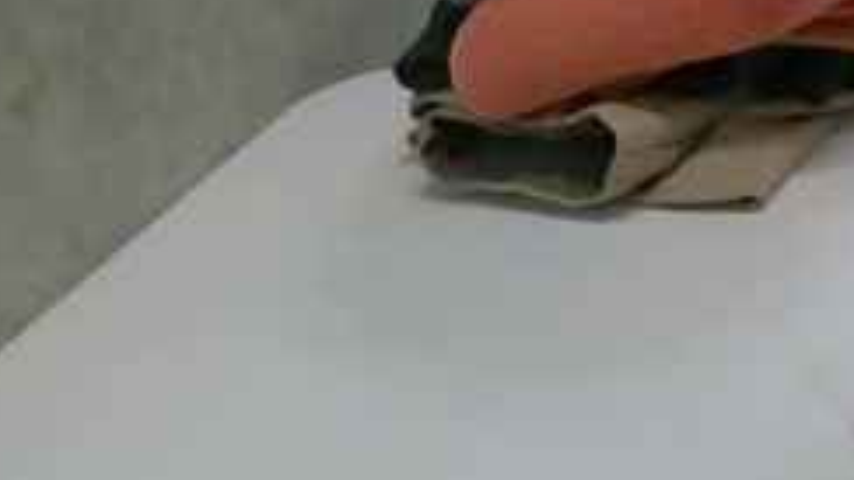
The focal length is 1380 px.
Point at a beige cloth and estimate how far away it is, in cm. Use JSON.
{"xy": [652, 152], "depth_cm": 58.5}
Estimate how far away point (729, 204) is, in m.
0.572
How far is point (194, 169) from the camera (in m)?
0.891
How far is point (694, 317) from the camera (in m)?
0.503
